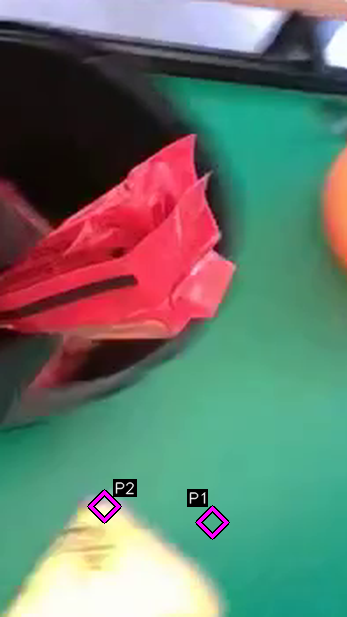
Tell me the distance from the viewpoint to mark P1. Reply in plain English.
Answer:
32.8 cm.
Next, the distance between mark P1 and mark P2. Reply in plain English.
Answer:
I get 6.0 cm.
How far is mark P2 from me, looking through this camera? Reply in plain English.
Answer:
Mark P2 sits about 30.9 cm away.
